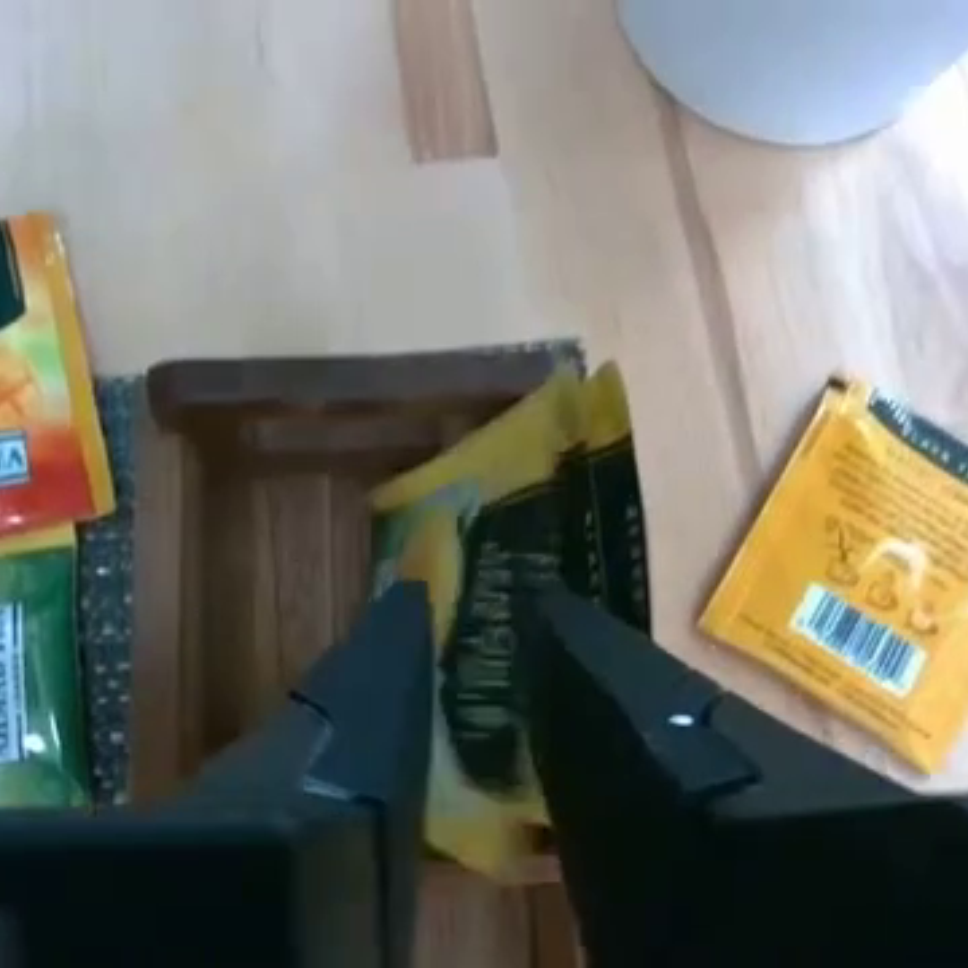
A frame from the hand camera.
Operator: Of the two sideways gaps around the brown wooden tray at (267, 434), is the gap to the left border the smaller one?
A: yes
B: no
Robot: A
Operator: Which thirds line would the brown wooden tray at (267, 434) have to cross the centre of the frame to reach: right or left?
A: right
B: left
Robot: A
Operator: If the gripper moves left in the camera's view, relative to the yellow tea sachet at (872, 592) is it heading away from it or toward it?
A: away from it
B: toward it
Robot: A
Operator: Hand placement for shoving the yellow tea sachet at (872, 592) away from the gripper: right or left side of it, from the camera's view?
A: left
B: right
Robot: A
